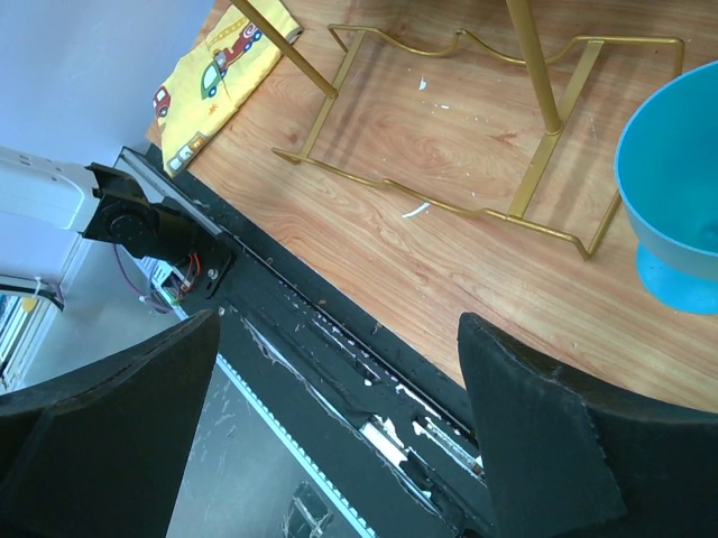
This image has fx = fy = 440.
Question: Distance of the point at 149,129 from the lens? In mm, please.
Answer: 753 mm.

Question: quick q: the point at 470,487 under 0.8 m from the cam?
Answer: Yep.

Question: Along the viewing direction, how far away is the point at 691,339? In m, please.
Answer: 0.285 m.

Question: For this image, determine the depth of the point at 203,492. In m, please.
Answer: 0.488 m.

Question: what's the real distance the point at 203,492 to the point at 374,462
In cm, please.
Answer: 23.0 cm.

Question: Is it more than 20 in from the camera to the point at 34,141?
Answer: Yep.

